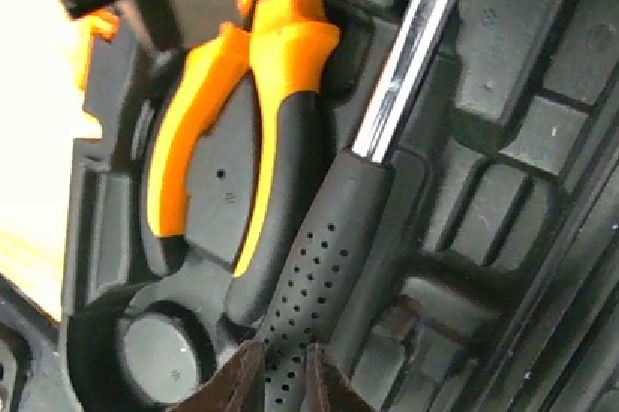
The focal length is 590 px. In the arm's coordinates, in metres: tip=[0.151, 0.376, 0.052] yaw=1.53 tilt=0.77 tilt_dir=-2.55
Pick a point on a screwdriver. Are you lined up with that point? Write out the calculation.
Screwdriver: pixel (339, 226)
Spot straight below the gripper: (286, 358)
Gap right in the picture ≈ 0.014 m
Gap up in the picture ≈ 0.036 m
Picture right, in the arm's axes = (cos(yaw), sin(yaw)) = (cos(1.53), sin(1.53)) = (0.041, 0.999)
Picture up, in the arm's axes = (-sin(yaw), cos(yaw)) = (-0.999, 0.041)
Move = gap right * picture right + gap up * picture up = 0.014 * (0.041, 0.999) + 0.036 * (-0.999, 0.041) = (-0.035, 0.015) m
Target = tip + move = (0.151, 0.376) + (-0.035, 0.015) = (0.116, 0.391) m
Length of the move = sqrt((-0.035)^2 + 0.015^2) = 0.038 m
Lined up (within 0.02 m)? 0.038 >= 0.02, so no
